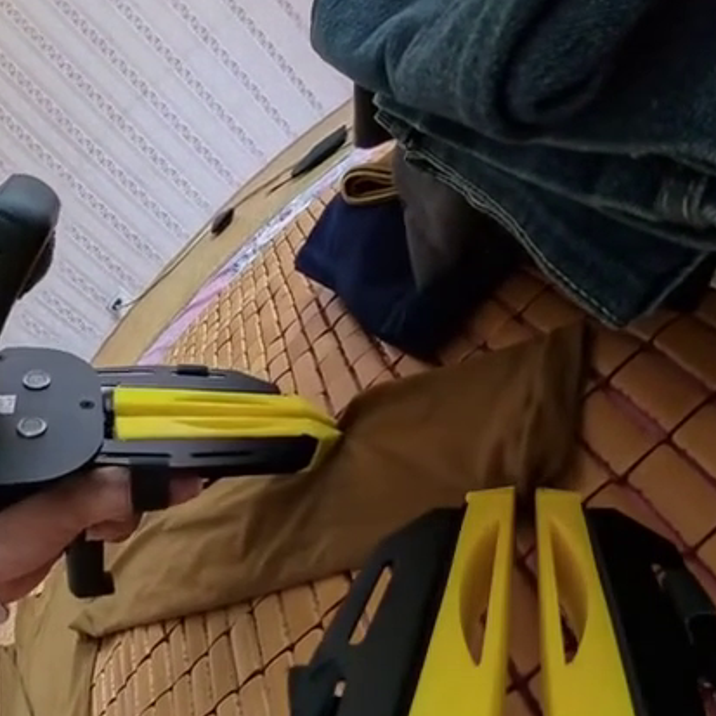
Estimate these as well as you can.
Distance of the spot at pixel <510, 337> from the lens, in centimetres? Estimated at 26.9 centimetres.
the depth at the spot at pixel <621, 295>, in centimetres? Close to 12.7 centimetres.
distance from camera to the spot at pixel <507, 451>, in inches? 8.6 inches.
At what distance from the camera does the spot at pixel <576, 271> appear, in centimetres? 13.7 centimetres from the camera.
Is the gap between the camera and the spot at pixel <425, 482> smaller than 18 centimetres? no
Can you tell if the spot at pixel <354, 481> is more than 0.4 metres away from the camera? no
